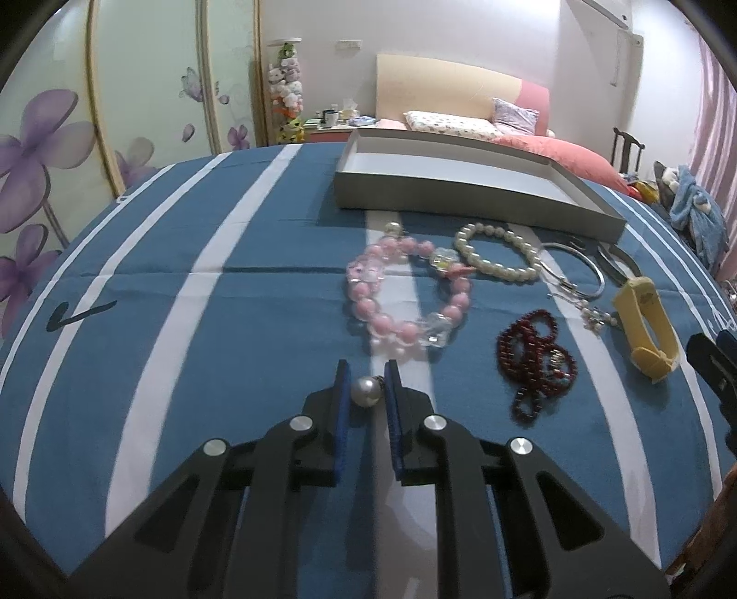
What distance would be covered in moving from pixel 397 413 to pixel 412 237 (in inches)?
6.23

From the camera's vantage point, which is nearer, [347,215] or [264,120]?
[347,215]

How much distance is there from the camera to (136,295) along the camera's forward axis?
0.533 ft

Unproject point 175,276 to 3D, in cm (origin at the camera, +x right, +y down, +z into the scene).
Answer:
(-14.5, -1.8, 17.8)

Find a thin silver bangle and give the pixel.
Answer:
[576, 272]

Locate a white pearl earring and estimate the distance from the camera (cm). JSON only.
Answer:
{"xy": [365, 392], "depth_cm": 11.5}

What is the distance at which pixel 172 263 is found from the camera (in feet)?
0.618

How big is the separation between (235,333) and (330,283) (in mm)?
65

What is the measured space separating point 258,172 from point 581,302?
0.376 metres

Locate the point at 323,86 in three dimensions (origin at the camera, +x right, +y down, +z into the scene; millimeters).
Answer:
(-338, -1614, 1667)

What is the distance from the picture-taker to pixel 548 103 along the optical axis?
1.582 metres

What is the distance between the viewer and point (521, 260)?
198 mm

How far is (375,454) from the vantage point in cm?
10.4

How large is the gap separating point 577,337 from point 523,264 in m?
0.074

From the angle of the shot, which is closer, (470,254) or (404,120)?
(470,254)

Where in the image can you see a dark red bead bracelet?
[537,364]

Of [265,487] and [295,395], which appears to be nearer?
[265,487]

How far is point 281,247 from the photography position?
20.0 centimetres

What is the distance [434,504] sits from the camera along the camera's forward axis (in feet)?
0.289

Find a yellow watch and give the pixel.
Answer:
(647, 323)

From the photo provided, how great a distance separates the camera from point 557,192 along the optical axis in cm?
32.1

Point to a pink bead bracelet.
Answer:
[406, 295]

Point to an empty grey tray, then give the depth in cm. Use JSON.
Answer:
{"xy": [461, 198], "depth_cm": 22.3}
